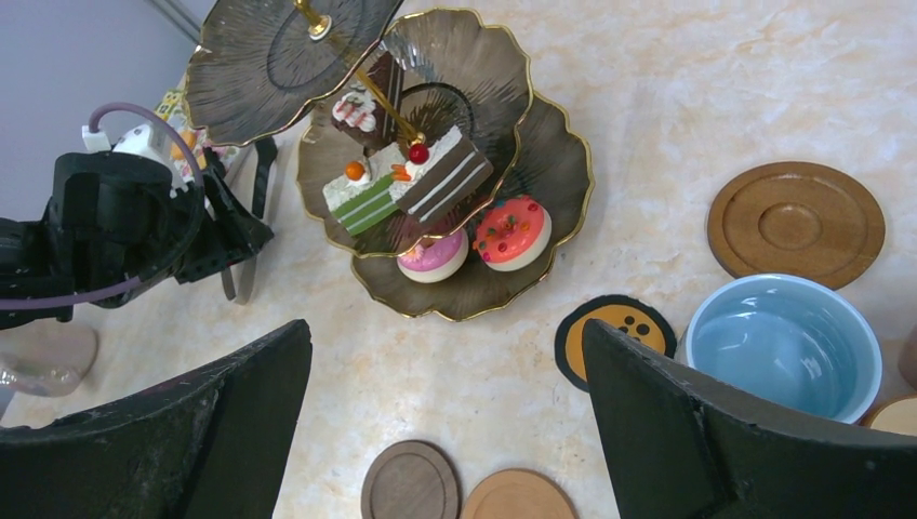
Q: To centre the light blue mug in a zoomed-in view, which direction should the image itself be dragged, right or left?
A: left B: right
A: A
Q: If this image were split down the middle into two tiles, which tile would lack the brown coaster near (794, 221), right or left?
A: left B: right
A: A
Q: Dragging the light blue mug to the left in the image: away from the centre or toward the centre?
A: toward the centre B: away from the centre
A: A
